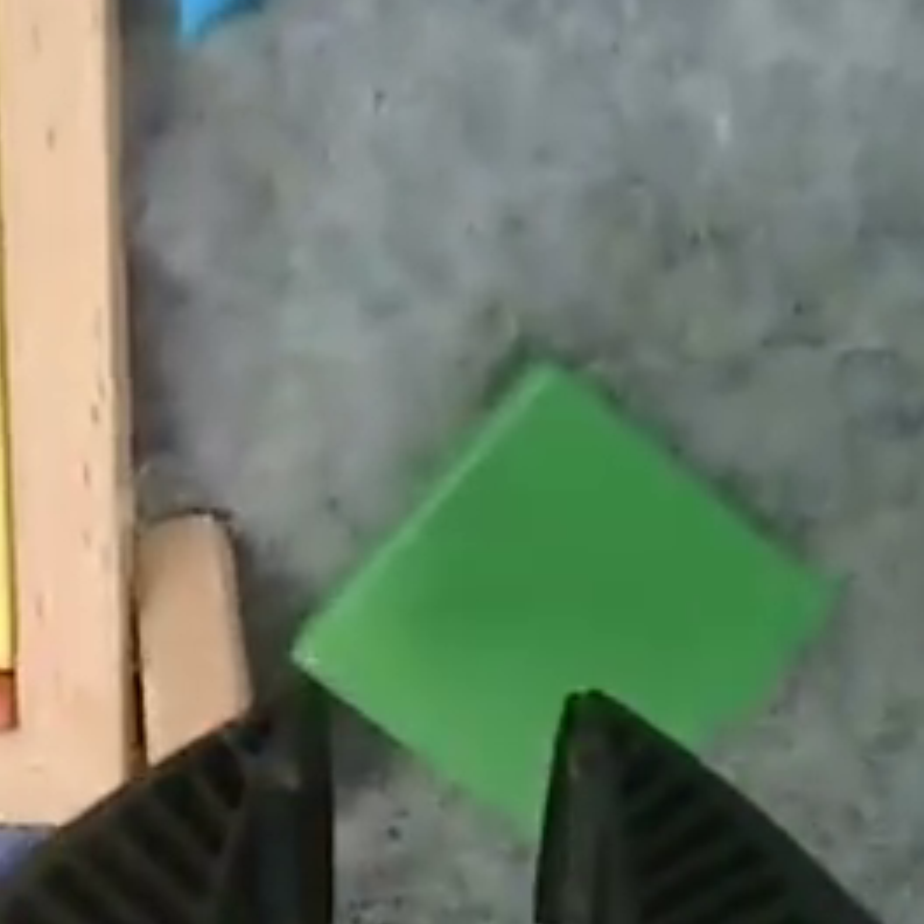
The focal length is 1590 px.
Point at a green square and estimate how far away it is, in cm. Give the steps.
Position in the image: (568, 568)
Endpoints: (439, 774), (692, 474)
Span in pixels = √((692 − 439)² + (774 − 474)²) = 392 px
True span ≈ 3.5 cm
Depth = focal length × true span / span in pixels = 1590 × 3.5 / 392 = 14.2 cm
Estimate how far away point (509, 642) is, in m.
0.141
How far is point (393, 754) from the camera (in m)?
0.152
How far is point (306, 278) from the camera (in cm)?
14.1
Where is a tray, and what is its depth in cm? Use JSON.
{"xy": [54, 176], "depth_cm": 12.9}
